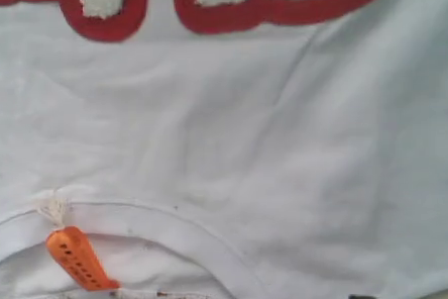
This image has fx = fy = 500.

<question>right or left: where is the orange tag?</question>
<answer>left</answer>
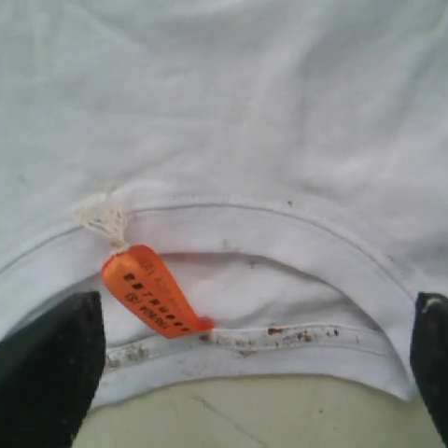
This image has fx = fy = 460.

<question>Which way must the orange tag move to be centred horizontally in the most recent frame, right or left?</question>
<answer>right</answer>
